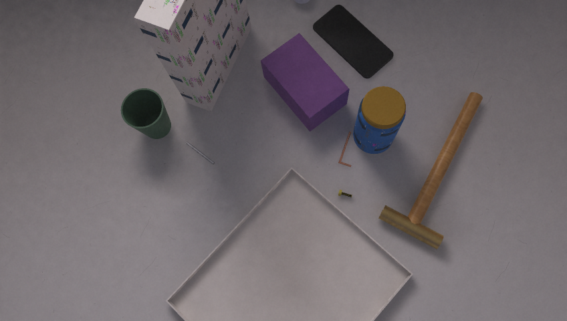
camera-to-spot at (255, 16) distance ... 100.8 cm
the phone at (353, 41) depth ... 97.1 cm
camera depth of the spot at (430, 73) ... 95.3 cm
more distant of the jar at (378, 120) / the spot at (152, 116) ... The spot at (152, 116)
